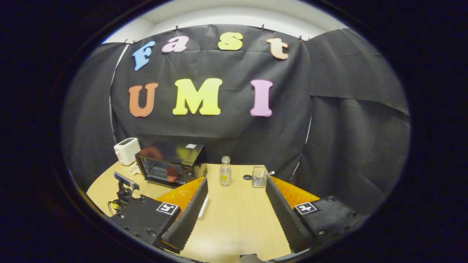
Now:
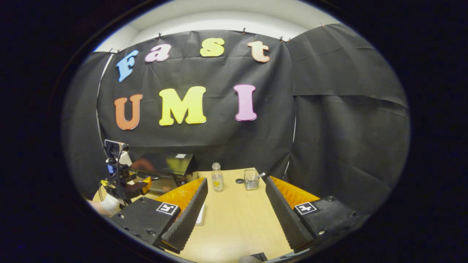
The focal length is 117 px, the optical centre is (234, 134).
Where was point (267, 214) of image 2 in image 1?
[269, 214]
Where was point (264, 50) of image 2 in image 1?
[283, 47]
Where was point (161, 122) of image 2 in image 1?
[174, 111]
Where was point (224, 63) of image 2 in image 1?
[242, 57]
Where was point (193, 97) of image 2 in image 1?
[209, 88]
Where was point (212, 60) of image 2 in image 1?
[230, 54]
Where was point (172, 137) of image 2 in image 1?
[184, 127]
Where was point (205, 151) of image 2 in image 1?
[217, 143]
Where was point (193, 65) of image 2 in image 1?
[210, 57]
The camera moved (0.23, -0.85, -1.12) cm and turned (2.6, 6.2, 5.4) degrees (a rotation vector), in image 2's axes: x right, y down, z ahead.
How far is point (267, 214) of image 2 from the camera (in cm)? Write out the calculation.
In image 1: (269, 214)
Lens distortion: too large to triangulate
Depth ≈ 38.4 cm
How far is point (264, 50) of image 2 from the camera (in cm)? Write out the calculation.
In image 1: (283, 47)
Lens distortion: too large to triangulate
Depth ≈ 77.6 cm
